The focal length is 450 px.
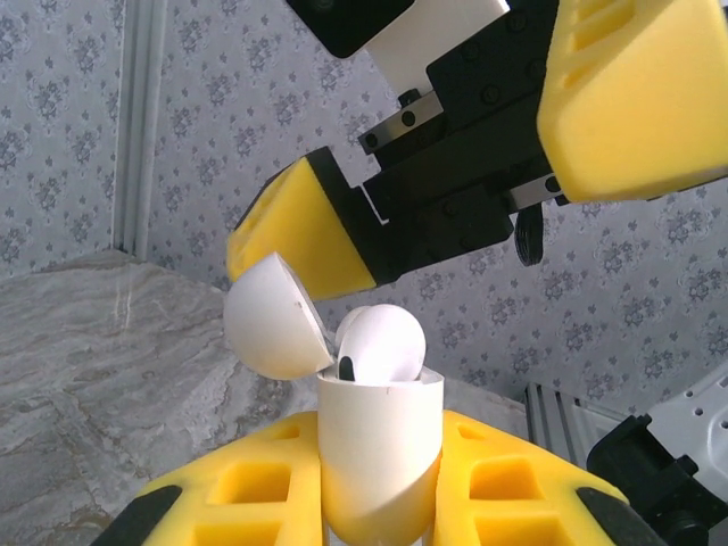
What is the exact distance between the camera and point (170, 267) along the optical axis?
81.4 cm

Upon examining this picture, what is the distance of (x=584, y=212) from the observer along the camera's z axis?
2.009ft

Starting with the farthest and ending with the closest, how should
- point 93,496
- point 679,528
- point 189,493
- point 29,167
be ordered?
point 29,167
point 93,496
point 679,528
point 189,493

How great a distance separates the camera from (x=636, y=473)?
0.339 meters

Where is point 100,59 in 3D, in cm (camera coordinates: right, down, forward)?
(-39.4, -31.3, 64.6)

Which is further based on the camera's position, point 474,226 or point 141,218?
point 141,218

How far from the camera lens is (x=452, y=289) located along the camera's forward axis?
691 millimetres

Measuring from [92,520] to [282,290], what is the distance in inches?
14.41

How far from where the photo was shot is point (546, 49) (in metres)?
0.132

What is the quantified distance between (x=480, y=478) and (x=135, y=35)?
0.813m

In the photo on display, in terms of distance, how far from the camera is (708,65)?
0.069 m

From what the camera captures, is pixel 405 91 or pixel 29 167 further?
pixel 29 167

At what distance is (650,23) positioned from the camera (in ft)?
0.226

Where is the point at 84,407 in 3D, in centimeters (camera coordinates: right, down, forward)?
(-27.5, 12.9, 42.7)

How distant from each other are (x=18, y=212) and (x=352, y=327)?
0.709 metres

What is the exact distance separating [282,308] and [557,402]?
0.683 metres

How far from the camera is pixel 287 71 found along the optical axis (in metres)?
0.660

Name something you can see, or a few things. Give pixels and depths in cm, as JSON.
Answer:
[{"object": "lid", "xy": [267, 320], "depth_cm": 7.9}, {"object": "charging case", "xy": [375, 456], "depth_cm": 6.7}]
